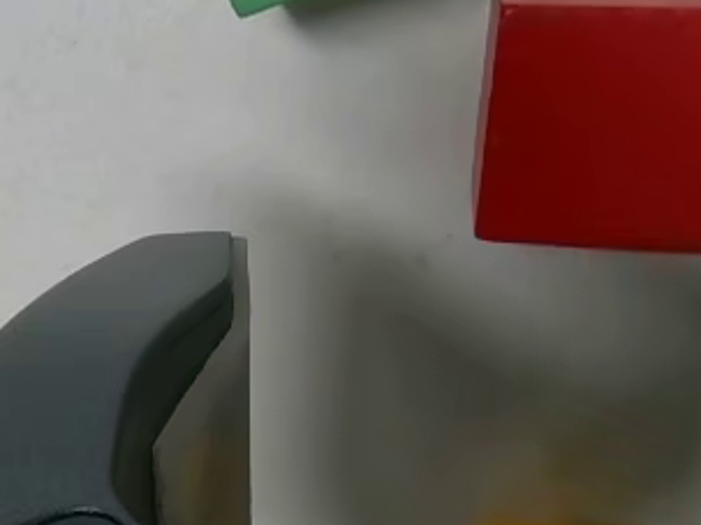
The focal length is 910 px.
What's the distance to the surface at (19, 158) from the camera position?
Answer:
About 0.209 meters
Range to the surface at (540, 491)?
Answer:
About 0.226 meters
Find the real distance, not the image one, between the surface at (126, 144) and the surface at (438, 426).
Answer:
About 0.100 meters
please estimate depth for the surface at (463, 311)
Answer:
About 0.212 meters
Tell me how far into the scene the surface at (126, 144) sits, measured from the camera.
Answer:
About 0.205 meters
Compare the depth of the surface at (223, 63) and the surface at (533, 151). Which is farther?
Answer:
The surface at (223, 63)
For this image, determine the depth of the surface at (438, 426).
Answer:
About 0.223 meters
